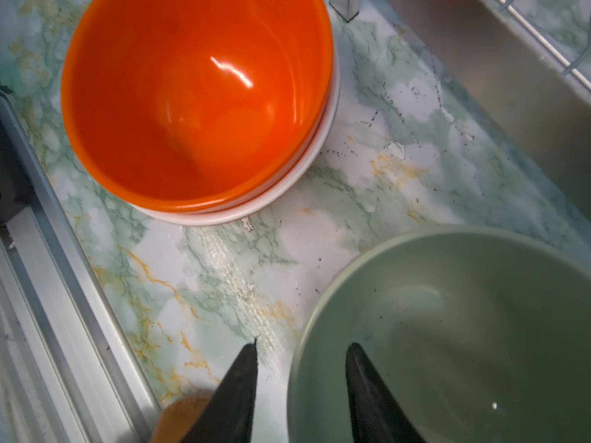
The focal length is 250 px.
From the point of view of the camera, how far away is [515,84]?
10.2 cm

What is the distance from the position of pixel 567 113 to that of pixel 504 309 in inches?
3.06

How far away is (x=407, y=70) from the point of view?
0.16m

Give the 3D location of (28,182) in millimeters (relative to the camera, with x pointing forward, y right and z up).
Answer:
(177, -193, 27)

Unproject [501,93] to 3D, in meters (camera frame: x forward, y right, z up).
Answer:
(0.110, 0.092, 0.053)

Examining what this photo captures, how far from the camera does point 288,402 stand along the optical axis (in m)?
0.09

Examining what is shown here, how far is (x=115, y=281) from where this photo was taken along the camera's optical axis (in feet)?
0.54

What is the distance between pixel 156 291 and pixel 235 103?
0.397 feet

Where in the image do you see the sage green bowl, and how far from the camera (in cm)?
[501,326], 11.4 cm

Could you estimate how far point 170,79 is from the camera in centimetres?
13.2

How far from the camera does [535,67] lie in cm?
9.2

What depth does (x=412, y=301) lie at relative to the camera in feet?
0.43

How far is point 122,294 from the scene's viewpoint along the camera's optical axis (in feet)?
0.54

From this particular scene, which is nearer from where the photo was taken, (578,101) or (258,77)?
(578,101)

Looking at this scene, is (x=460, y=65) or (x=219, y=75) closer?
(x=460, y=65)

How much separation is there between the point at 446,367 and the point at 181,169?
169mm

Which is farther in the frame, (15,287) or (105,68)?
(15,287)

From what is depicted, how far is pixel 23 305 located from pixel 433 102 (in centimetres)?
29.6
